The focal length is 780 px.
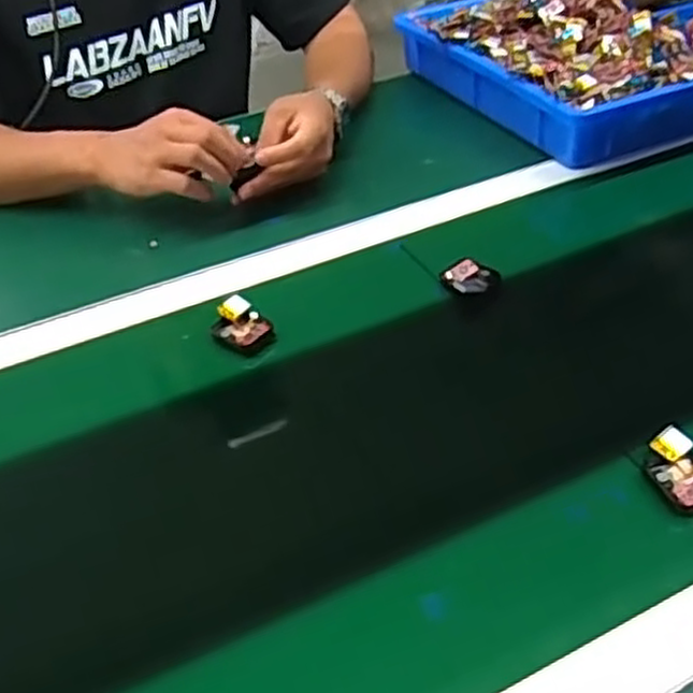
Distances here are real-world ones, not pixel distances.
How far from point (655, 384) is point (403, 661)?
4.348 feet

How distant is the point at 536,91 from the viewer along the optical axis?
785mm

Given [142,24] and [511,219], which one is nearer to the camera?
[511,219]

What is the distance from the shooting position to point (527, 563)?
45.3 cm

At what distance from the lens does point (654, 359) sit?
1.608 metres

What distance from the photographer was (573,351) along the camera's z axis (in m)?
1.474

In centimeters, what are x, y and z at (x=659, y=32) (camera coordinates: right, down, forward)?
(32.6, -32.4, 84.2)

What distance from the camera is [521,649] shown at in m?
0.431

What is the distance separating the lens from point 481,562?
0.460 m

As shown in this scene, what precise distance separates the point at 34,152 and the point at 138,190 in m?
0.109

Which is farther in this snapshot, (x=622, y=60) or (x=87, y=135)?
(x=622, y=60)

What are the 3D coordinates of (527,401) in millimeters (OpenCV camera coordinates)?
(330, 102, 1410)

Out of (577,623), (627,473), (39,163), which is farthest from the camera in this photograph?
(39,163)

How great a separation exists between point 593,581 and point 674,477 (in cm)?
8.9

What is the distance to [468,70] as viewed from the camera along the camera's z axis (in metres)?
0.873

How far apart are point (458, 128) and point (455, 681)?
66.0 cm

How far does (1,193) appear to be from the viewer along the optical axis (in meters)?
0.780

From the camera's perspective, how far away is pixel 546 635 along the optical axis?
1.424 feet

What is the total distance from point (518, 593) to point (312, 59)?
2.337ft

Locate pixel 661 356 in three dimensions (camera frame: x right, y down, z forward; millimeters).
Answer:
(654, 23, 1610)

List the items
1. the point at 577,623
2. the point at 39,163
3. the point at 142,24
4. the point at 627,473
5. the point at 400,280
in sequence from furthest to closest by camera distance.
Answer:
the point at 142,24 > the point at 39,163 > the point at 400,280 > the point at 627,473 > the point at 577,623

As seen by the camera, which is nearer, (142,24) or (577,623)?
(577,623)

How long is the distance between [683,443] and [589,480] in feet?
0.205
